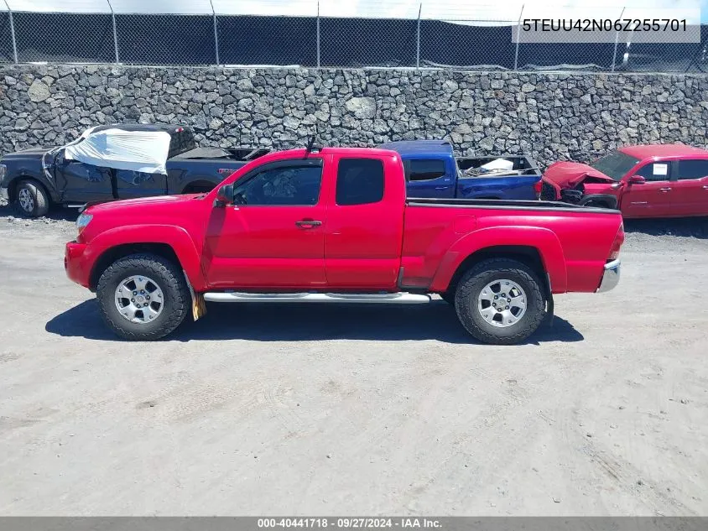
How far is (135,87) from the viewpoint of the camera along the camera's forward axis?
57.8 feet

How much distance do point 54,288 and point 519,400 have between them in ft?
20.6

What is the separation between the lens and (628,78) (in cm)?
1802

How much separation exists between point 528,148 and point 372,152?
11301 mm

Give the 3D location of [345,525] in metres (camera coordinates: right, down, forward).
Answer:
(-0.05, 1.49, 4.29)

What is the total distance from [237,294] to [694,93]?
1497 centimetres

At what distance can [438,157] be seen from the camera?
12.2 m

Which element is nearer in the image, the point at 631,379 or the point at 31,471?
the point at 31,471

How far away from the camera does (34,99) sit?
1756cm

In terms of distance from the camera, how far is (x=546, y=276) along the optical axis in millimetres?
7282

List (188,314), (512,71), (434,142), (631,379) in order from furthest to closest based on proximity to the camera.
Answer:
1. (512,71)
2. (434,142)
3. (188,314)
4. (631,379)

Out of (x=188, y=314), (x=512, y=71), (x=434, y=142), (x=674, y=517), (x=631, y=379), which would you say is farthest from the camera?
(x=512, y=71)

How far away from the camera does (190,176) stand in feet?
43.0

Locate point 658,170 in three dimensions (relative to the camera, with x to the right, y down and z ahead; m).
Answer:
(5.65, -1.76, 13.88)

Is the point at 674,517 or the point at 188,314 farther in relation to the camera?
the point at 188,314

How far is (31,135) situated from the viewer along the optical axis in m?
17.6

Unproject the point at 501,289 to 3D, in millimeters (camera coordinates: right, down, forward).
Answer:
(1447, 239, 7345)

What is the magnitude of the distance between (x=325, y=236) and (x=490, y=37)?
12.8 meters

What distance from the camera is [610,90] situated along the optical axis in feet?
58.9

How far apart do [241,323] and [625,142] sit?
13071mm

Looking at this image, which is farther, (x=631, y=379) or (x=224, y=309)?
(x=224, y=309)

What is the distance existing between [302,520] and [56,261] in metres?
8.13

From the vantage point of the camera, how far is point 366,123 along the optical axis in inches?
698
